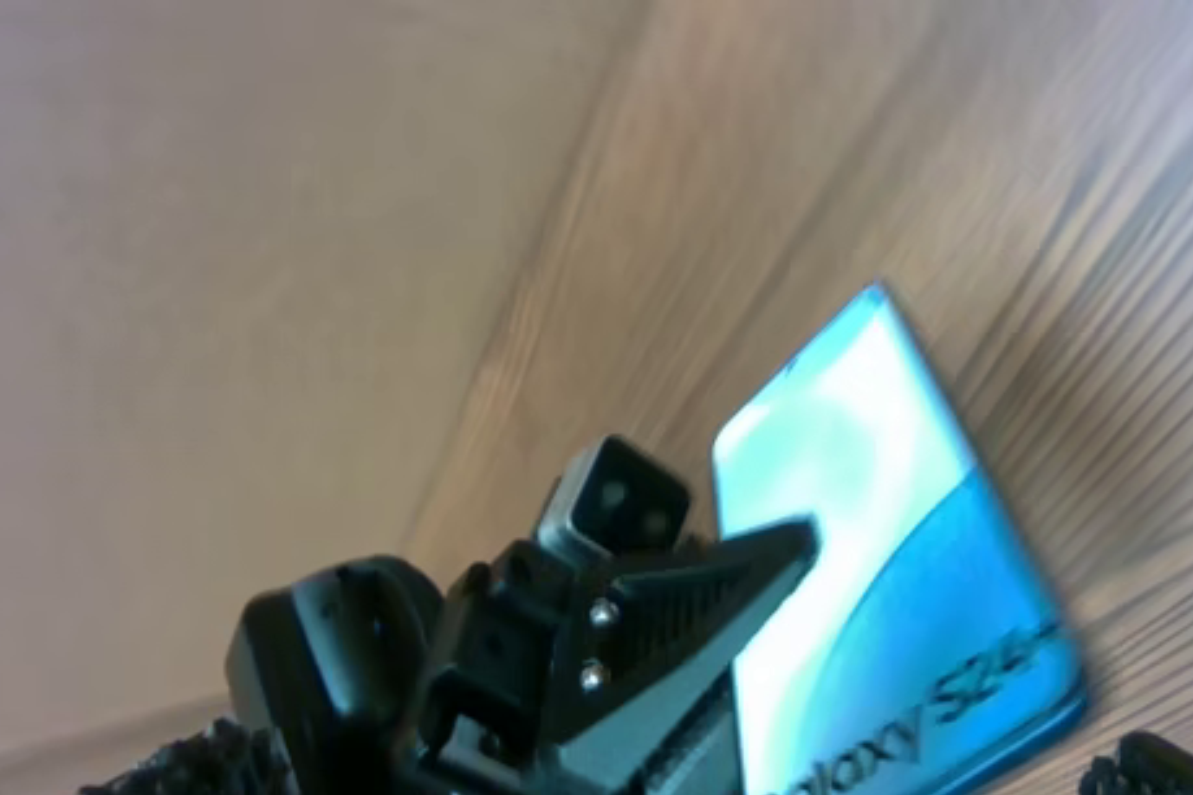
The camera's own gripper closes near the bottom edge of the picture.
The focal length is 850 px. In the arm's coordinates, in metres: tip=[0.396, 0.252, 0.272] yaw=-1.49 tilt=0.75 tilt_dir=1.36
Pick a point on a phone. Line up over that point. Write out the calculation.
Phone: at (905, 674)
Going straight down, the gripper lands at: (995, 583)
Offset right in the picture ≈ -0.012 m
Offset up in the picture ≈ -0.019 m
Picture right, in the arm's axes = (cos(yaw), sin(yaw)) = (cos(-1.49), sin(-1.49)) = (0.081, -0.997)
Picture up, in the arm's axes = (-sin(yaw), cos(yaw)) = (0.997, 0.081)
Move = offset right · picture right + offset up · picture up = -0.012 · (0.081, -0.997) + (-0.019) · (0.997, 0.081) = (-0.020, 0.010) m
Goal = tip + move = (0.396, 0.252) + (-0.020, 0.010) = (0.376, 0.262) m
Distance to move = √((-0.020)² + 0.010²) = 0.022 m
Lined up before moving (within 0.02 m)? 0.022 ≥ 0.02, so no
